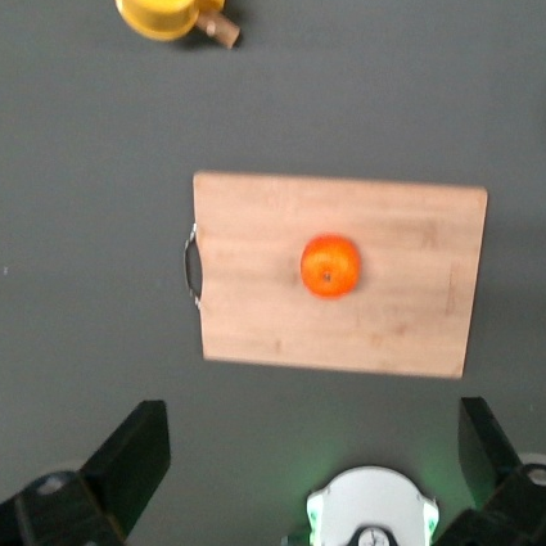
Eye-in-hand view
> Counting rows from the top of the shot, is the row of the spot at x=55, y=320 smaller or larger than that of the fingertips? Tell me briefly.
The row number is smaller for the spot at x=55, y=320.
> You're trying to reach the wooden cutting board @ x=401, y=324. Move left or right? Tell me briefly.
The wooden cutting board @ x=401, y=324? right.
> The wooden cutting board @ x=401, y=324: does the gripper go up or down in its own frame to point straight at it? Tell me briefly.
Go down.
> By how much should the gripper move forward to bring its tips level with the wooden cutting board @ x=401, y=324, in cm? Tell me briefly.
Roughly 43.5 centimetres.
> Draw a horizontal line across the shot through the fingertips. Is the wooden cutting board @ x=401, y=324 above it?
Yes.
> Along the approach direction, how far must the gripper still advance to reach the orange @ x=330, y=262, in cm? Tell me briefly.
It's 36.5 centimetres.
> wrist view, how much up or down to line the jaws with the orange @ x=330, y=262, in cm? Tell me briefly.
Looks like 1.0 centimetres up.
